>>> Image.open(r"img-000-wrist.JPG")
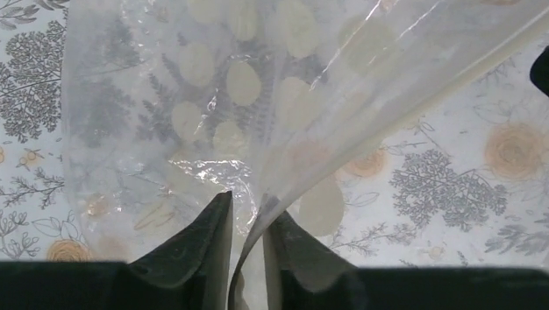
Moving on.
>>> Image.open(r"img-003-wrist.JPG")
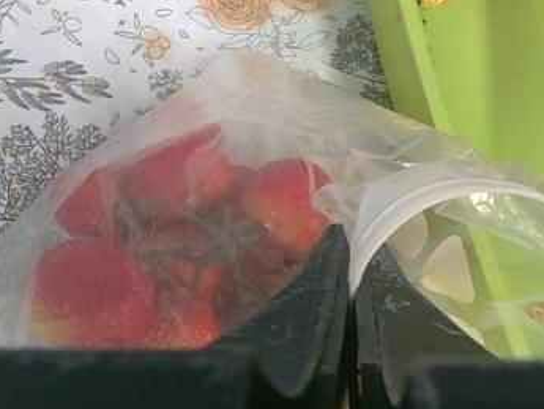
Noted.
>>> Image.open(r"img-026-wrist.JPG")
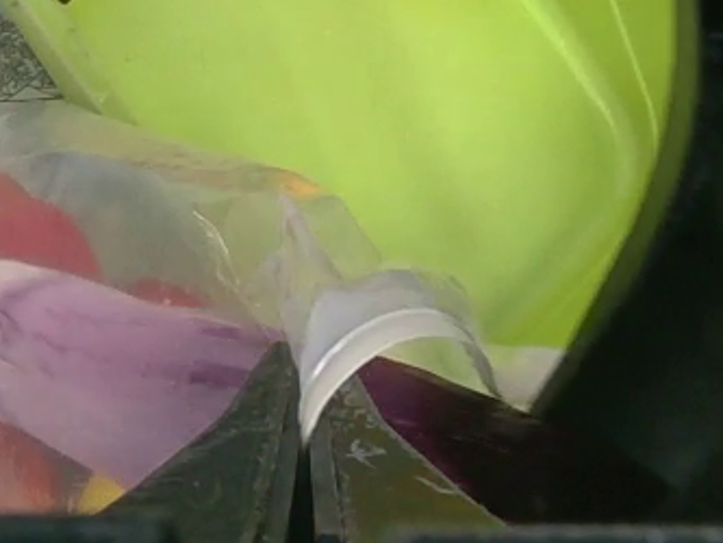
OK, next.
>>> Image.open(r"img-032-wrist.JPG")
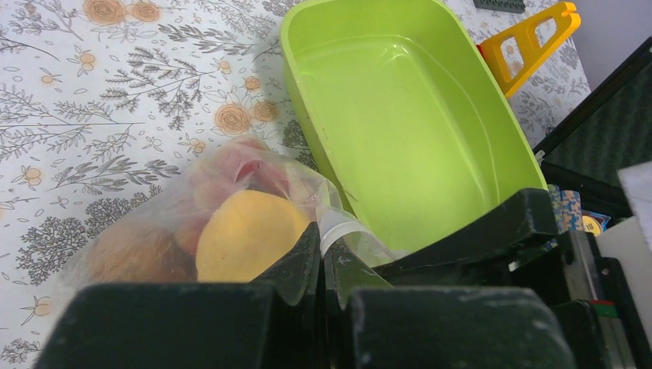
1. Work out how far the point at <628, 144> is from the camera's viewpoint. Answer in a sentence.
That's 47.9 centimeters.
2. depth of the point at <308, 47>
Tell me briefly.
Roughly 42.0 centimeters from the viewpoint.
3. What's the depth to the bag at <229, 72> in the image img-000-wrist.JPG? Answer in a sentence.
The bag at <229, 72> in the image img-000-wrist.JPG sits about 28.0 centimeters away.
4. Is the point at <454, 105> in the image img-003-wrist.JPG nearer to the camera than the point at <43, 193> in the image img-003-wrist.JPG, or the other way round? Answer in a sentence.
The point at <43, 193> in the image img-003-wrist.JPG is in front.
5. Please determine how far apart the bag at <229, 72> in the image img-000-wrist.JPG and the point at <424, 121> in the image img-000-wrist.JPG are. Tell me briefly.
Roughly 14.7 centimeters.
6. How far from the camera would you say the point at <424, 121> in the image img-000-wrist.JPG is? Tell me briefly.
Close to 28.1 centimeters.
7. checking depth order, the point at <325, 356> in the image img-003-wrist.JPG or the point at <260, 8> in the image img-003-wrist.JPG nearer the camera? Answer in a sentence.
The point at <325, 356> in the image img-003-wrist.JPG is nearer the lens.
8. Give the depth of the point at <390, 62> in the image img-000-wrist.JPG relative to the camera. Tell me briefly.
Approximately 27.6 centimeters.
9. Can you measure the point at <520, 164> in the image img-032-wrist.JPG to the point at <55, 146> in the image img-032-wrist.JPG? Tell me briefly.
Just about 53.2 centimeters.
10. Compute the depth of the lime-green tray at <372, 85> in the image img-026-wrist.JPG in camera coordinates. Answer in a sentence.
I'd estimate 42.1 centimeters.
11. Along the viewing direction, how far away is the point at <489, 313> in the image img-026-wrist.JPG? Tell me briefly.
41.7 centimeters from the camera.
